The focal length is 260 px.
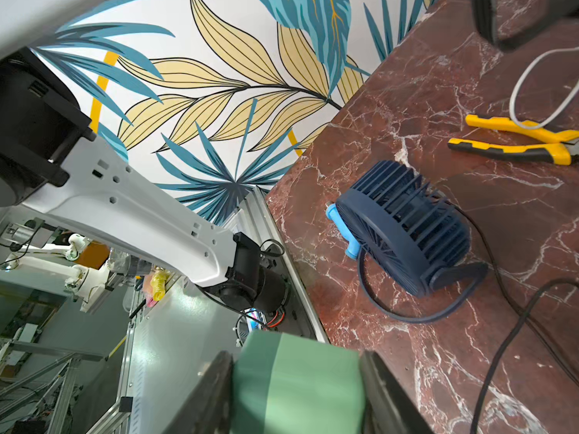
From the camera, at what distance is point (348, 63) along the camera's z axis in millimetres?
595

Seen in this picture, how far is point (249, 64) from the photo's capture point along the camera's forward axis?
1.748 ft

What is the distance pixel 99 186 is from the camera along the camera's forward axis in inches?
8.94

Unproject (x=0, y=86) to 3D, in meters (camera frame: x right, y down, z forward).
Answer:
(-0.199, -0.084, 0.184)

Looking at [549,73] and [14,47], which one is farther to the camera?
[549,73]

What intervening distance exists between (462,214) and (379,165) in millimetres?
134

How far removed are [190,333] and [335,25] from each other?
0.70m

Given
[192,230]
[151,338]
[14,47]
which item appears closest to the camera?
[14,47]

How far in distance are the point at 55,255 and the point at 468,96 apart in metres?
1.34

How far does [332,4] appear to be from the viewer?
0.52 metres

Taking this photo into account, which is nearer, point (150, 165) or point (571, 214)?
point (571, 214)

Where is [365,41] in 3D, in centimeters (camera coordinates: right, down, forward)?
(17.3, -37.0, 58.2)

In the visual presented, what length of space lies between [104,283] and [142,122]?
861 mm

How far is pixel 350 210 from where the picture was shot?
0.25 m

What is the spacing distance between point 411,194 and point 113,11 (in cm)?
53.2

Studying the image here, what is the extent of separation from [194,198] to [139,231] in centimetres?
40.6

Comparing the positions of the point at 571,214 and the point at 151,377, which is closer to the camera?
the point at 571,214

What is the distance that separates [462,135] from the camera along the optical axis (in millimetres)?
359

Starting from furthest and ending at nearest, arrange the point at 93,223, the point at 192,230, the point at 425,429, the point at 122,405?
1. the point at 122,405
2. the point at 192,230
3. the point at 93,223
4. the point at 425,429

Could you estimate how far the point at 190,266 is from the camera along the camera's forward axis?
312mm

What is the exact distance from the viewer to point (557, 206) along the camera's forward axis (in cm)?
25.6

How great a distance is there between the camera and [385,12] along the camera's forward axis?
564 millimetres

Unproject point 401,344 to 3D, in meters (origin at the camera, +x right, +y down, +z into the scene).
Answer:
(0.130, 0.138, 0.299)
